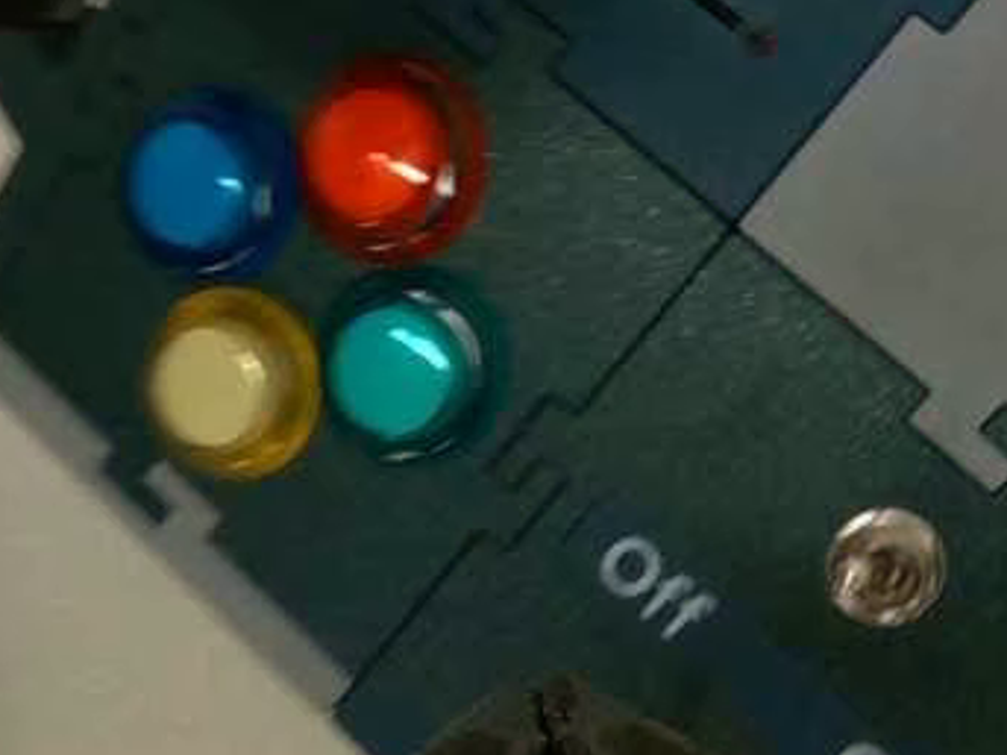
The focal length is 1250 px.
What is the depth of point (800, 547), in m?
0.191
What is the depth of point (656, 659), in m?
0.201
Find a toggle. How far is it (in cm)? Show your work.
Pixel: (885, 571)
Edges: (886, 506), (886, 627)
Size in the image = 627 − 506 = 121 px
Actual size ≈ 1.8 cm
Distance from the camera = focal length × actual size / size in the image = 1250 × 1.8 / 121 = 18.6 cm
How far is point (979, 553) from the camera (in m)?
0.183
